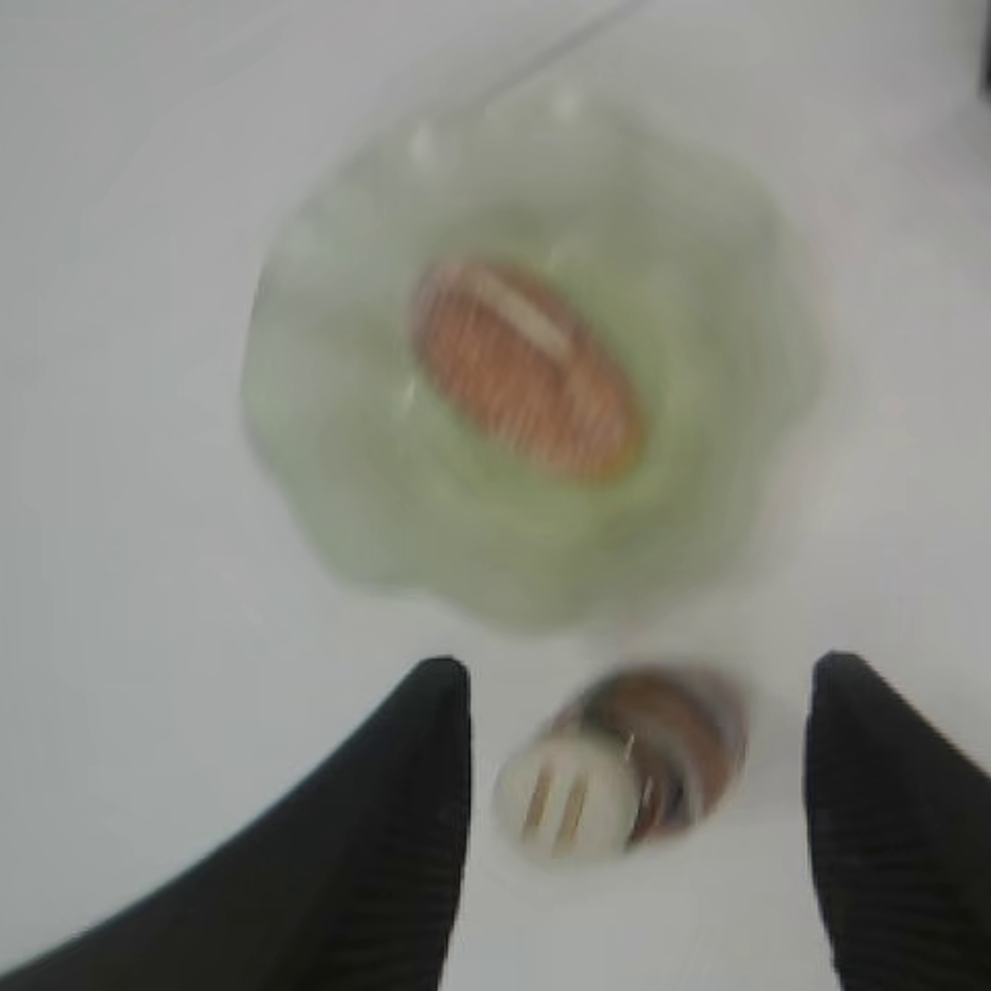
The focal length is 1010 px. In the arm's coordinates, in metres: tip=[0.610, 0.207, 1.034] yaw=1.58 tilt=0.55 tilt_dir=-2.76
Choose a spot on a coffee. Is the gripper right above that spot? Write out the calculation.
Coffee: pixel (622, 785)
Going straight down, the gripper lands at: (780, 650)
Offset right in the picture: about -0.025 m
Offset up in the picture: about -0.025 m
Picture right, in the arm's axes = (cos(yaw), sin(yaw)) = (cos(1.58), sin(1.58)) = (-0.009, 1.000)
Picture up, in the arm's axes = (-sin(yaw), cos(yaw)) = (-1.000, -0.009)
Move = offset right * picture right + offset up * picture up = -0.025 * (-0.009, 1.000) + (-0.025) * (-1.000, -0.009) = (0.025, -0.025) m
New position = tip + move = (0.610, 0.207) + (0.025, -0.025) = (0.635, 0.182) m
Length of the move = sqrt(0.025^2 + (-0.025)^2) = 0.035 m
Lined up (within 0.02 m)? 0.035 >= 0.02, so no
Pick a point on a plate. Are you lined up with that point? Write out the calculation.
Plate: pixel (352, 519)
Going straight down, the gripper lands at: (780, 650)
Offset right in the picture: about -0.161 m
Offset up in the picture: about 0.046 m
Picture right, in the arm's axes = (cos(yaw), sin(yaw)) = (cos(1.58), sin(1.58)) = (-0.009, 1.000)
Picture up, in the arm's axes = (-sin(yaw), cos(yaw)) = (-1.000, -0.009)
Move = offset right * picture right + offset up * picture up = -0.161 * (-0.009, 1.000) + 0.046 * (-1.000, -0.009) = (-0.045, -0.161) m
New position = tip + move = (0.610, 0.207) + (-0.045, -0.161) = (0.565, 0.046) m
Length of the move = sqrt((-0.045)^2 + (-0.161)^2) = 0.167 m
Lined up (within 0.02 m)? 0.167 >= 0.02, so no
